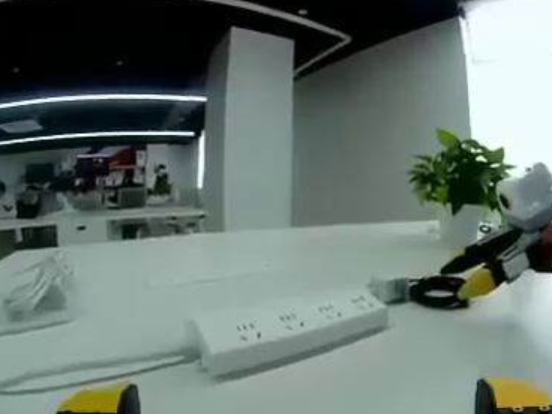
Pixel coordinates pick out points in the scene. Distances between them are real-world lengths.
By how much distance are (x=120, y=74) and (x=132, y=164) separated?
5.141 ft

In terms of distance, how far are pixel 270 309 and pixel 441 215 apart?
82.3cm

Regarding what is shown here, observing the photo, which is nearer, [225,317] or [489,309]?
[225,317]

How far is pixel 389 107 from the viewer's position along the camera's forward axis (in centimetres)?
285.7

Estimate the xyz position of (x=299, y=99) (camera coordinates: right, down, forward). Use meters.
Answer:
(0.301, -1.483, 4.205)

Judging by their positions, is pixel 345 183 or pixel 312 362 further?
pixel 345 183

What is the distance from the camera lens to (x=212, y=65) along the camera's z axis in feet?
10.694

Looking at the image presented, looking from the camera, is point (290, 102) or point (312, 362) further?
point (290, 102)

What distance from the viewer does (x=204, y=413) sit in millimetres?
179

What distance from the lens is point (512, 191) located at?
0.324 metres

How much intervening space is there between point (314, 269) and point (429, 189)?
63.3 centimetres

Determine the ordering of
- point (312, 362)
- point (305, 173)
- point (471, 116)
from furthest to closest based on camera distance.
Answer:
1. point (305, 173)
2. point (471, 116)
3. point (312, 362)

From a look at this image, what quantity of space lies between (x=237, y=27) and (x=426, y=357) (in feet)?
11.088

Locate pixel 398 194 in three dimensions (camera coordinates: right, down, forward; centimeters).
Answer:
(112.2, -13.2, 278.1)

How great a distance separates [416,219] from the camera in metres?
2.591

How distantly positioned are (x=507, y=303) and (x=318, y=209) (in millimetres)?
3465

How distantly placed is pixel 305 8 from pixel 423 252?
284.0 cm

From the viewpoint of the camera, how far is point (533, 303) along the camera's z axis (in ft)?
1.105

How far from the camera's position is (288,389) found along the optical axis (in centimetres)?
21.2

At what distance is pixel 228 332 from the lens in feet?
0.849

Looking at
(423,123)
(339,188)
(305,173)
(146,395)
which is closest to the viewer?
(146,395)

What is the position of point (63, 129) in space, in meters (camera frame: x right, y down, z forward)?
(-3.743, -1.441, 4.577)

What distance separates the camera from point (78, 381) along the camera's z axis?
0.201 m
